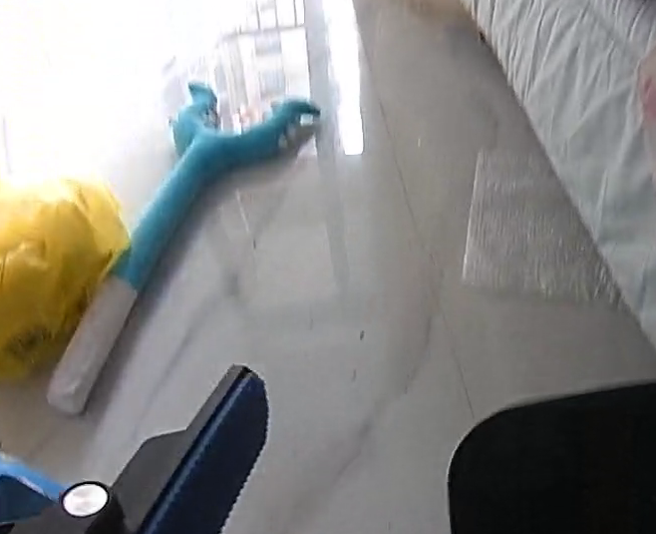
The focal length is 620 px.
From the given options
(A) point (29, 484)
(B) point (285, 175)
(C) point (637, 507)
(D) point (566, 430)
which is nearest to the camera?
(D) point (566, 430)

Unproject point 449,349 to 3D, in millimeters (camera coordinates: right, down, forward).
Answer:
(139, 97, 705)

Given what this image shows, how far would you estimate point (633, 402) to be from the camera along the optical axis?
0.328m

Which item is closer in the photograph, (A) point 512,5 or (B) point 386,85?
(A) point 512,5

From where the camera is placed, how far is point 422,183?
2.993ft

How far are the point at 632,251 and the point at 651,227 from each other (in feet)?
0.142

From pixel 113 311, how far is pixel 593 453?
0.593 meters

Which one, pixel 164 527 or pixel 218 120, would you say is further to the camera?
pixel 218 120

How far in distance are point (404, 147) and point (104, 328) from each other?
0.547 metres

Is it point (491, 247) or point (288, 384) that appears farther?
point (491, 247)

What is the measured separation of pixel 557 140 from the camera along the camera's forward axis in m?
0.591

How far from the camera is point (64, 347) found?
0.744 metres

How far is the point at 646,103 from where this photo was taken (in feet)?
1.339

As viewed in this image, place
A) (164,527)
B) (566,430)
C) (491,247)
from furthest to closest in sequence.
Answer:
1. (491,247)
2. (566,430)
3. (164,527)

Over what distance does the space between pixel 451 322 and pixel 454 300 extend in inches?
1.32

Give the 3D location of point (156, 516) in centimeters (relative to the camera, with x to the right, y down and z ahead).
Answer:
(-2.8, 3.8, 8.6)

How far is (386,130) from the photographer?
101.1 cm

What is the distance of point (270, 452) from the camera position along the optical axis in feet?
2.110

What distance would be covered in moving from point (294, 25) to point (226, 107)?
350mm

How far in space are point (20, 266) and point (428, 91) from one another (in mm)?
764

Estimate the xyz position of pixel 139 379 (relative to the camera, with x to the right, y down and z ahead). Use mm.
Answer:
(-236, 137, 721)

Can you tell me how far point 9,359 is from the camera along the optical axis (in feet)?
2.235

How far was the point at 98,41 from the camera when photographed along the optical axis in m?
1.378
